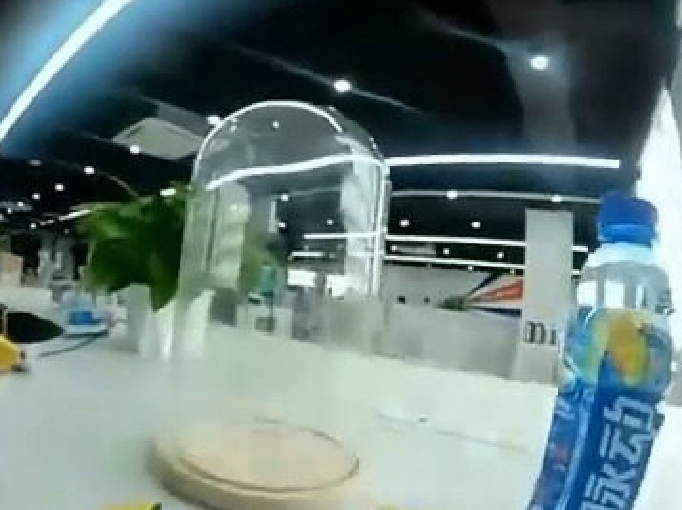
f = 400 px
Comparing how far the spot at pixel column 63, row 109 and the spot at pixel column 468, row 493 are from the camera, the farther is the spot at pixel column 63, row 109.
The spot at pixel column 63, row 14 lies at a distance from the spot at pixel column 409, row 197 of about 4.38 metres.
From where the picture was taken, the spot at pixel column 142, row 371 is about 0.53 metres away.
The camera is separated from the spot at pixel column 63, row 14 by 2.06 metres.
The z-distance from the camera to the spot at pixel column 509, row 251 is 5.10 metres.
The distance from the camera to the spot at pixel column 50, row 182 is 4.14 metres.
